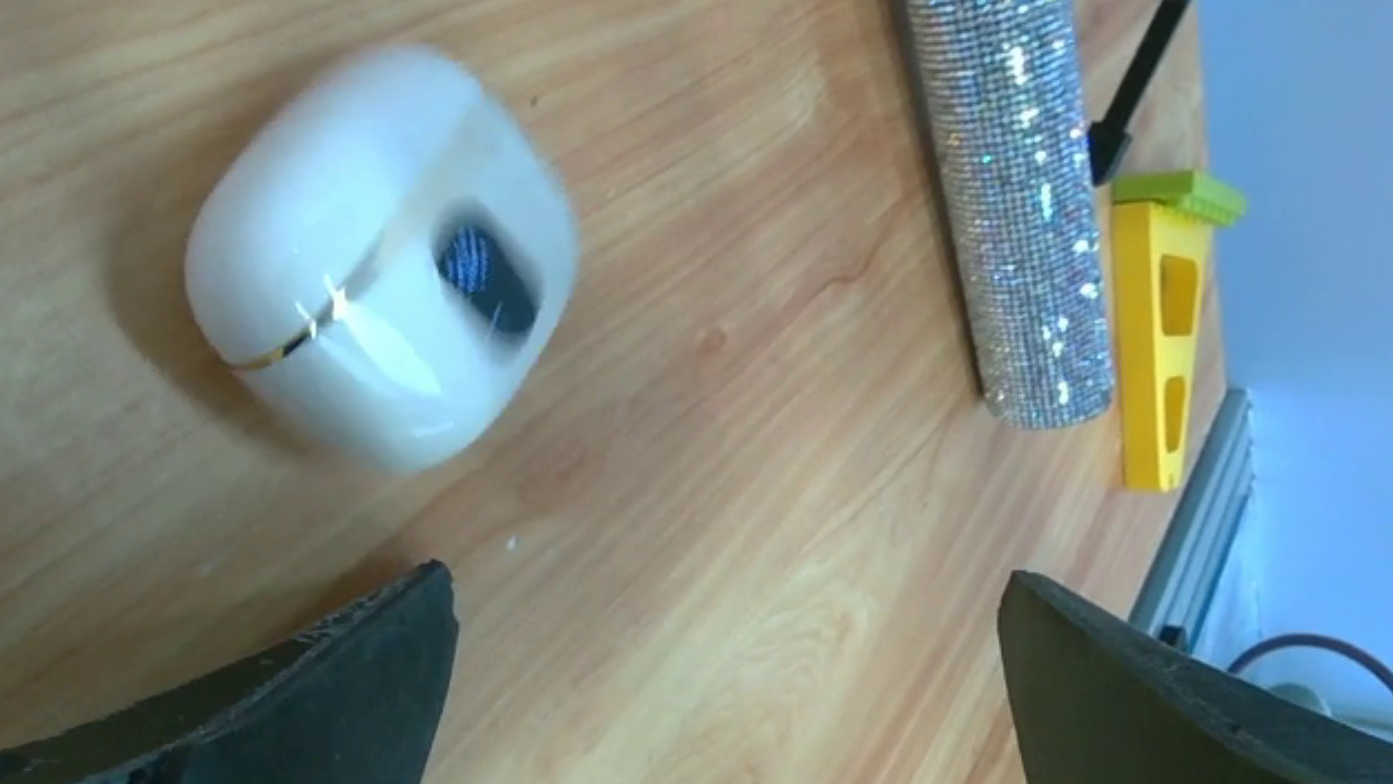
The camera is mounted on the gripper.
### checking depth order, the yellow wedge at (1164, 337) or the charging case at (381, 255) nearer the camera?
the charging case

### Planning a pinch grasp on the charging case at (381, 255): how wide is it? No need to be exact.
approx. 2in

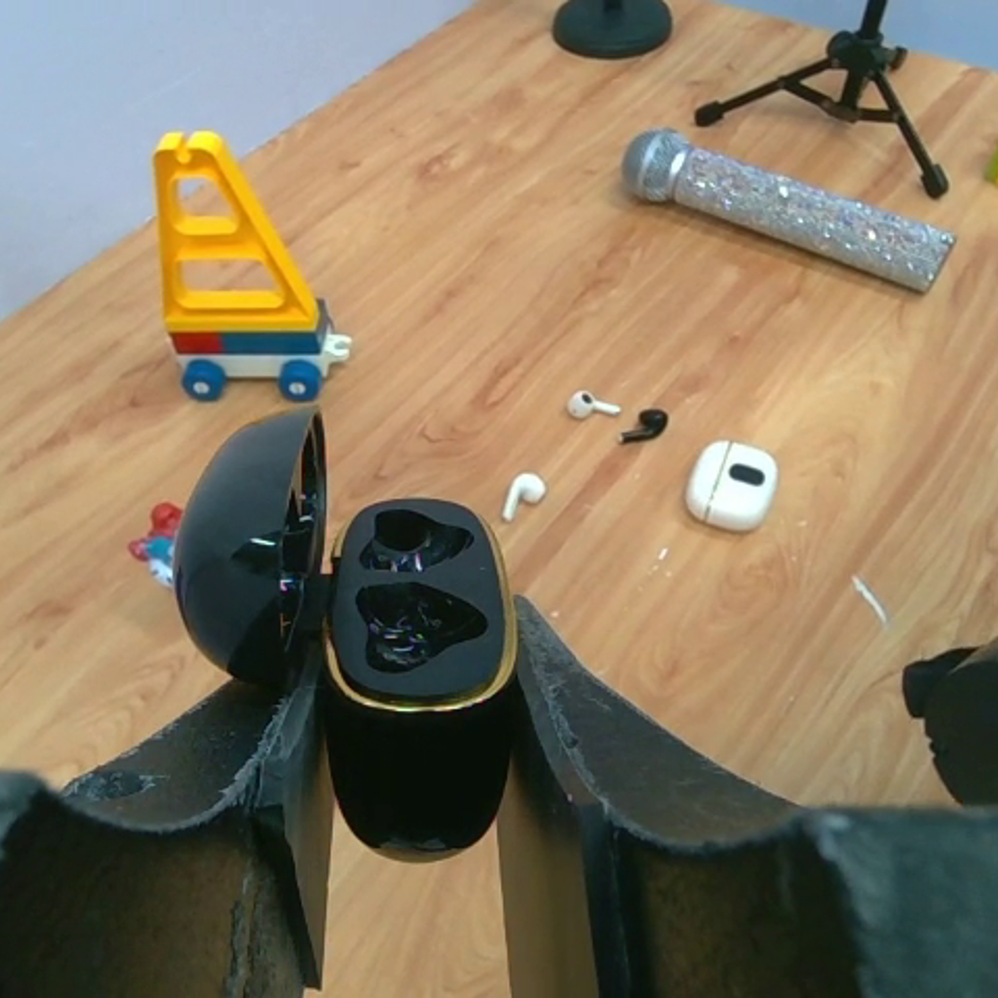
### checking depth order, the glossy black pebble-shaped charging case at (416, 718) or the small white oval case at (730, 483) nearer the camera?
the glossy black pebble-shaped charging case

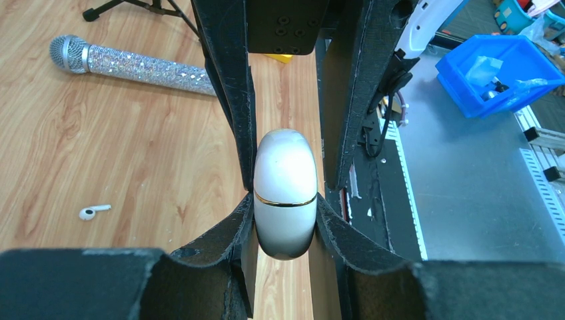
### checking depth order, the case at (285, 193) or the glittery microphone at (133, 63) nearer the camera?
the case

